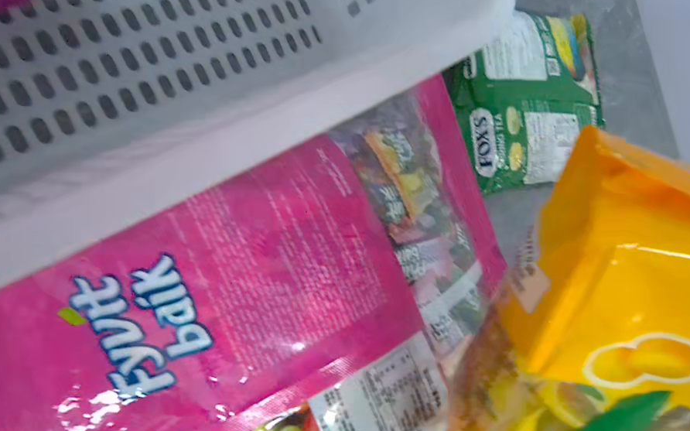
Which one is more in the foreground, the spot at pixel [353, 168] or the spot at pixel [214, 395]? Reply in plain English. For the spot at pixel [353, 168] versus the spot at pixel [214, 395], closer to the camera is the spot at pixel [214, 395].
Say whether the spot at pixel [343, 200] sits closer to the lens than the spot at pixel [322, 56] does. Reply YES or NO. YES
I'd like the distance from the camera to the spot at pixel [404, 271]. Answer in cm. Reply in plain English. Along the camera's viewing axis, the spot at pixel [404, 271] is 25.7 centimeters out.
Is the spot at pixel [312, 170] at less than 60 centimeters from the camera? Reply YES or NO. YES
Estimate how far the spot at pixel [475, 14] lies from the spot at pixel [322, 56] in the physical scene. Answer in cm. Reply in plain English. The 3D distance between the spot at pixel [322, 56] and the spot at pixel [475, 14] comes to 10.6 centimeters.
